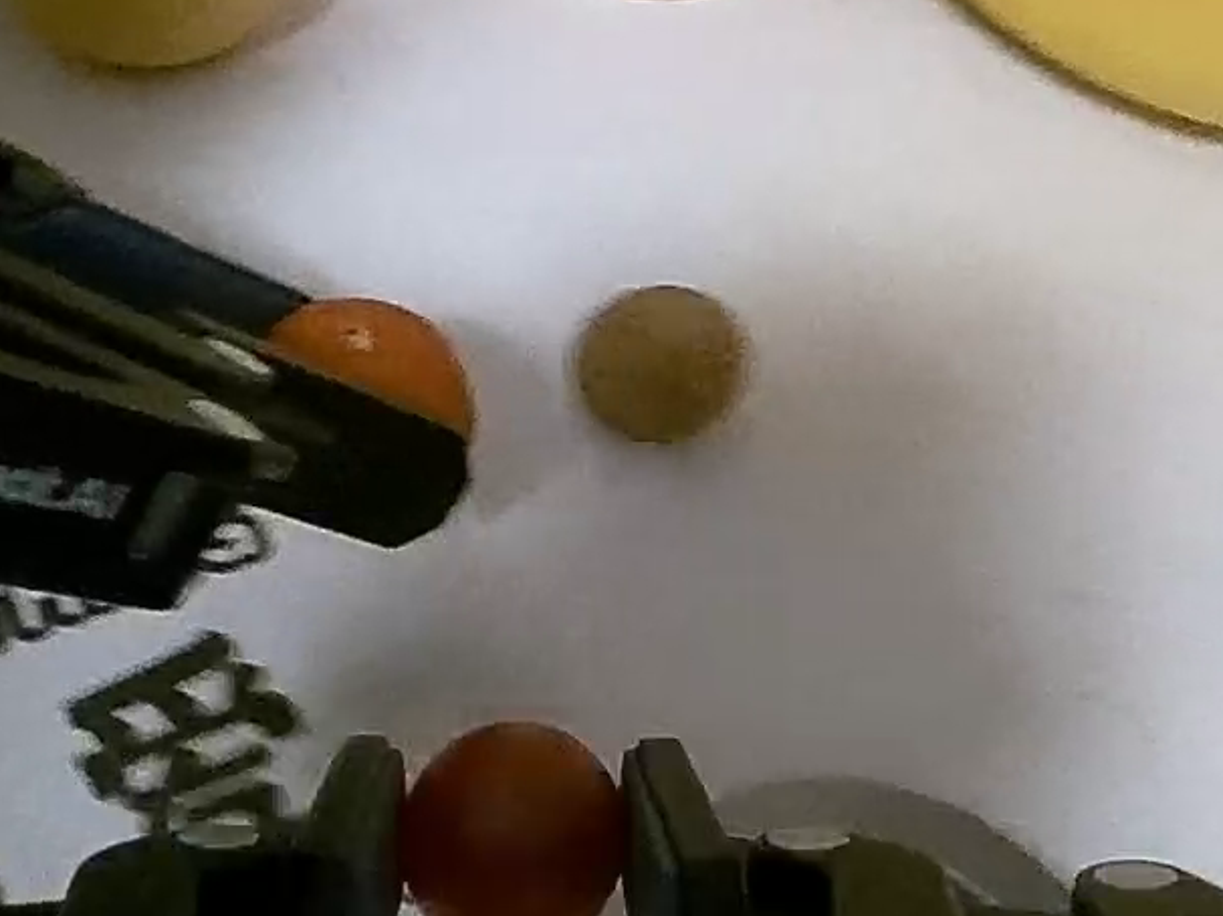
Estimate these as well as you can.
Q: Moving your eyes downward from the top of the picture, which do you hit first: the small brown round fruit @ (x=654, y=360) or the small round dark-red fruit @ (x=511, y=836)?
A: the small brown round fruit
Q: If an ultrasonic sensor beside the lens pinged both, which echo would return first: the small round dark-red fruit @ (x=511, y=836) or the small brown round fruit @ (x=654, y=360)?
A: the small round dark-red fruit
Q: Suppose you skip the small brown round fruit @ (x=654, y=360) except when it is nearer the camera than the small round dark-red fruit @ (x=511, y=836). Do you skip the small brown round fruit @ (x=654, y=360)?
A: yes
